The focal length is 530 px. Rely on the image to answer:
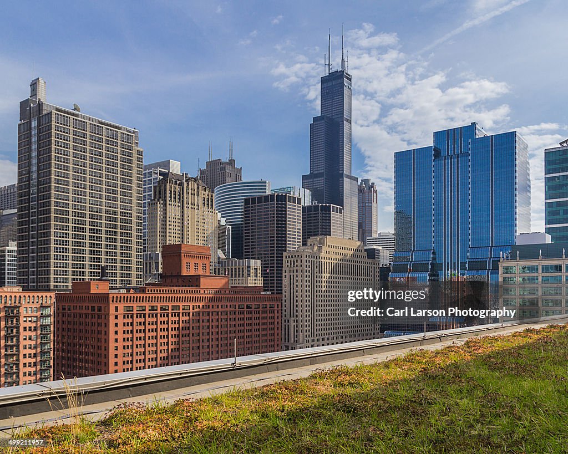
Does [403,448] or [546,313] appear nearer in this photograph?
[403,448]

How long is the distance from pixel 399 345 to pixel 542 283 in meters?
59.7

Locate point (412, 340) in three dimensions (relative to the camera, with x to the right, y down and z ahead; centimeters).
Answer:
(412, 363, 1712)

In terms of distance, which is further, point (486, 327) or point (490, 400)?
point (486, 327)

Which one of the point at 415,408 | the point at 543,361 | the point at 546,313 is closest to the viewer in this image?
the point at 415,408

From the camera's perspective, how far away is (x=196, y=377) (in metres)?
10.0

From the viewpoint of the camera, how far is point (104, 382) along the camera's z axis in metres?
8.67

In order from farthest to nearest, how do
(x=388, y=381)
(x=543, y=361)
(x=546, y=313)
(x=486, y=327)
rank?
(x=546, y=313) > (x=486, y=327) > (x=543, y=361) > (x=388, y=381)

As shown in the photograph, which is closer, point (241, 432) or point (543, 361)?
point (241, 432)

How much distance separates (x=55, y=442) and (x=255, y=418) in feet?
8.05

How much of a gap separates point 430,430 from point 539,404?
2149 mm

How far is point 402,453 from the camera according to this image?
225 inches

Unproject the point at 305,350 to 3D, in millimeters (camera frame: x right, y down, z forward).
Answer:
(552, 3102, 13438)

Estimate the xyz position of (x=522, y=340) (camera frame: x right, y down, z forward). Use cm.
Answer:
(769, 365, 1722)

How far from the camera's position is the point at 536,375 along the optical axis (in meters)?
9.85

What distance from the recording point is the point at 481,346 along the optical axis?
1549 cm

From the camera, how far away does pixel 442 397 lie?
8156 mm

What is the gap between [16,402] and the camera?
7.63 m

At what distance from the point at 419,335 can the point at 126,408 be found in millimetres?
13390

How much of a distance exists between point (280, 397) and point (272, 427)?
155cm

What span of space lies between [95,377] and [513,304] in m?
65.3

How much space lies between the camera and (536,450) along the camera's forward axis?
577 cm

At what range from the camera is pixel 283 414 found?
7305 millimetres
